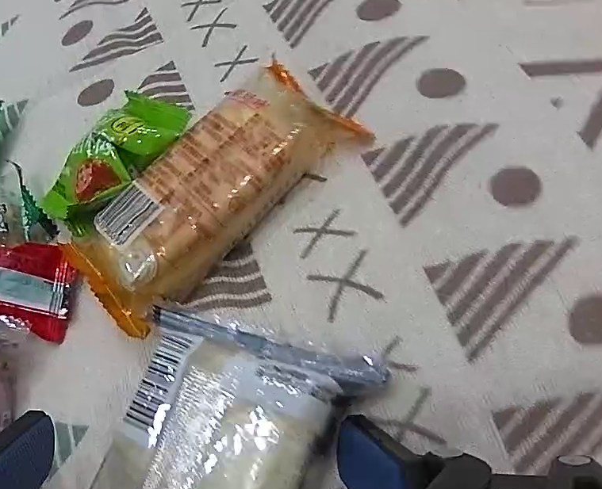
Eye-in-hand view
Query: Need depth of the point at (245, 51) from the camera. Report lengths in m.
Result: Close to 0.233 m.
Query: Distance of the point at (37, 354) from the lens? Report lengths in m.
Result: Close to 0.193 m.
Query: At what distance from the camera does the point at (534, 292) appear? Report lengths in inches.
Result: That's 6.2 in.
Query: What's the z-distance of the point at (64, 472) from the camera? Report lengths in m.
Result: I'd say 0.169 m.
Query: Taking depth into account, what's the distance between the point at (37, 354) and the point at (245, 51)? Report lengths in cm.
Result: Around 14.4 cm.
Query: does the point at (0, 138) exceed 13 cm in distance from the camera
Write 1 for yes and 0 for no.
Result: 1
